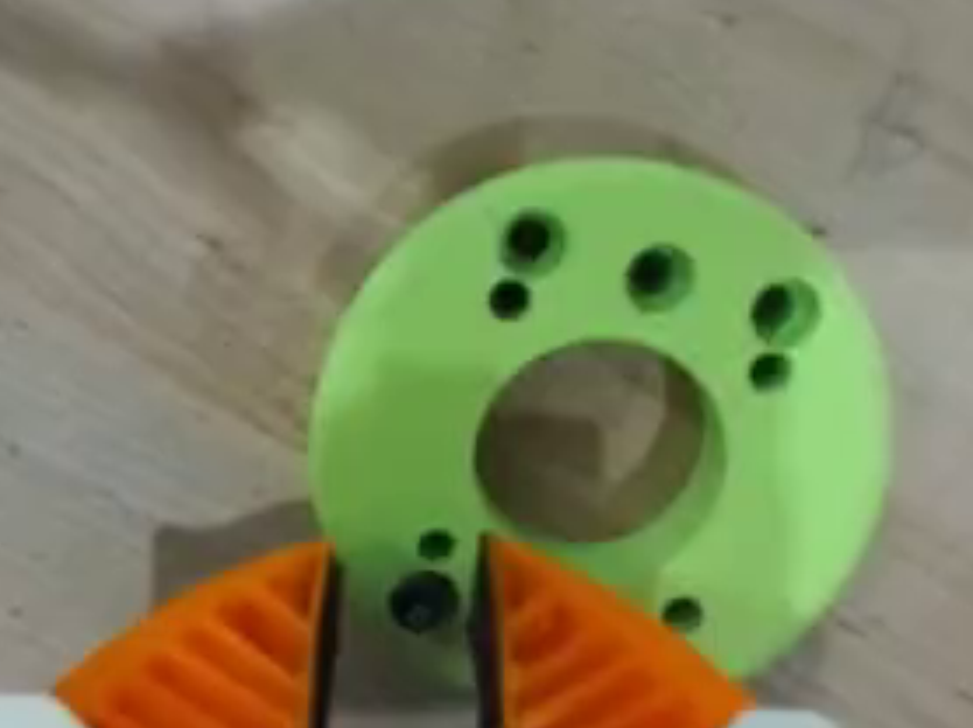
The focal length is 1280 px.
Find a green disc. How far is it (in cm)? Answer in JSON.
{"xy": [803, 491], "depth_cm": 19.6}
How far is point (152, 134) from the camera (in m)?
0.20
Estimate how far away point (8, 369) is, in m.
0.21
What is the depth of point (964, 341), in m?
0.21
